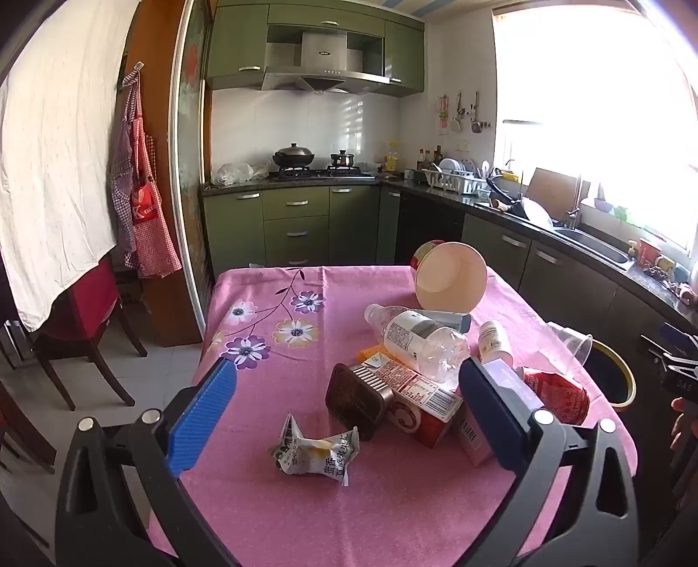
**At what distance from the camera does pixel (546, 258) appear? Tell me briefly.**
78.3 cm or so.

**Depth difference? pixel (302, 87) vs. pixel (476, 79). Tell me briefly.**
39.1 cm behind.

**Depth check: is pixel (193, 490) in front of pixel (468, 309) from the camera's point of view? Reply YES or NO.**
YES.

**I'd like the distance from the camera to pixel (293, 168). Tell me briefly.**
Close to 186.9 cm.

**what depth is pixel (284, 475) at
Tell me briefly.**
That's 20.3 cm.

